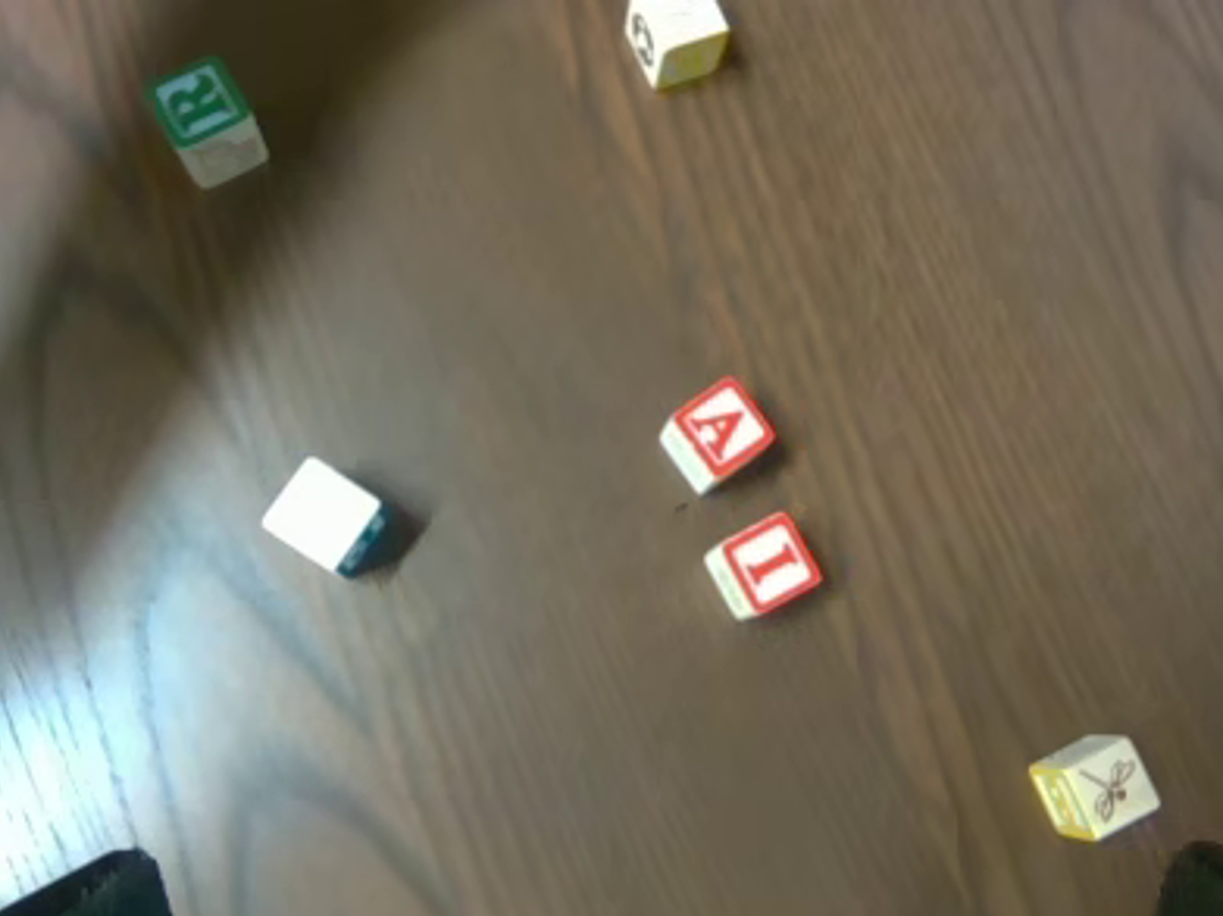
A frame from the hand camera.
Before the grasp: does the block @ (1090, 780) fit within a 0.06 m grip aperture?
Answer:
yes
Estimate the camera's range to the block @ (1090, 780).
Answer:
384 mm
